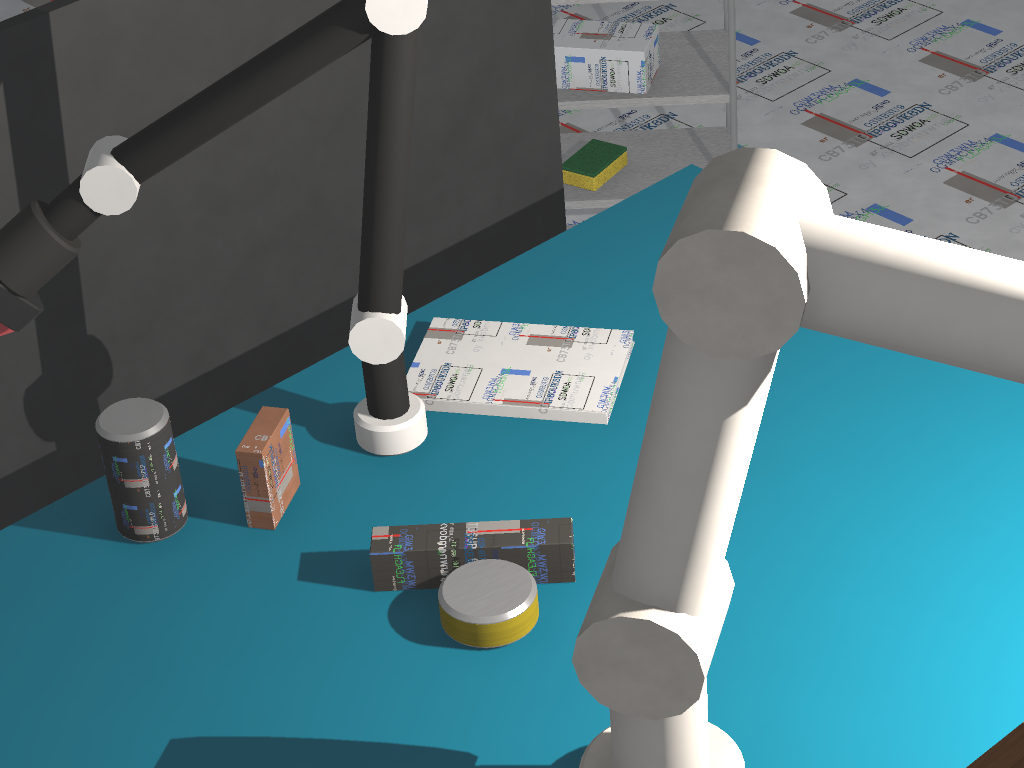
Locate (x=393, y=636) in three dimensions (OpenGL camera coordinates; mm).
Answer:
(-102, -217, -1962)

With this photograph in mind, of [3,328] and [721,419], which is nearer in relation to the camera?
[721,419]

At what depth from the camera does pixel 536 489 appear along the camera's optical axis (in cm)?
211.9

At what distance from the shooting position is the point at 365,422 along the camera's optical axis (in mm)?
2167

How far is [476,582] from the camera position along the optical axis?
195.9 centimetres

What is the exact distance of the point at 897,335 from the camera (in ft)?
4.705

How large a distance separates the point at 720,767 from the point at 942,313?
19.26 inches

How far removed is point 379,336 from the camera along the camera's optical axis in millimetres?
2104

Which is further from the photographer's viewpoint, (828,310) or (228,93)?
(228,93)

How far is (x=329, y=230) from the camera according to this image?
2592 millimetres

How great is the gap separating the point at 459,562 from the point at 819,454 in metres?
0.372

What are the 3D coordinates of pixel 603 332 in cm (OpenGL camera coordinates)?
(9.2, 5.2, -230.4)

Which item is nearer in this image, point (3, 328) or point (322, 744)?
point (322, 744)

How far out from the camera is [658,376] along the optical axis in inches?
60.62

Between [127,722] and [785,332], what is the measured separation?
0.742 meters

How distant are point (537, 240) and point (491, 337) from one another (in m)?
0.546

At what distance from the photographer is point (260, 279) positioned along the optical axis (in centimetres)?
255.0

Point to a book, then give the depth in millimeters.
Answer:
(520, 369), 2260 millimeters
